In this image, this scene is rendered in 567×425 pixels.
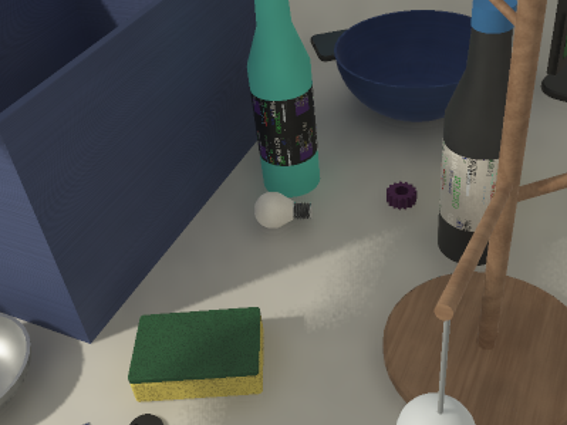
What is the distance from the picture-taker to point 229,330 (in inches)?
20.96

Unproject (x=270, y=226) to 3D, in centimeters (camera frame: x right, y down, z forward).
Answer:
(-1.2, 1.3, 65.0)

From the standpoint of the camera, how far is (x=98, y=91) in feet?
1.692

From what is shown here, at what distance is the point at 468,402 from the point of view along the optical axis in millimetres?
481

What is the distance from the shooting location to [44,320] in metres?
0.585

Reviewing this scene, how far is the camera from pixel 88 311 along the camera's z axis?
0.563 metres

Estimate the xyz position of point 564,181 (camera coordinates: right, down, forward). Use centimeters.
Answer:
(17.3, -1.9, 41.8)

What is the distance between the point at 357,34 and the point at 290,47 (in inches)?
9.73

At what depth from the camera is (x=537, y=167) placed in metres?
0.696

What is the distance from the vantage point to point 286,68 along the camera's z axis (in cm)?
60.7

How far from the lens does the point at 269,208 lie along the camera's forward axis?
0.640 metres

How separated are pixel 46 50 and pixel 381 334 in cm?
56.8

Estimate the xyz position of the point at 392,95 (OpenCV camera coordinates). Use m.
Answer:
(0.115, -0.122, 0.710)

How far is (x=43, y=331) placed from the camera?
59.1 centimetres
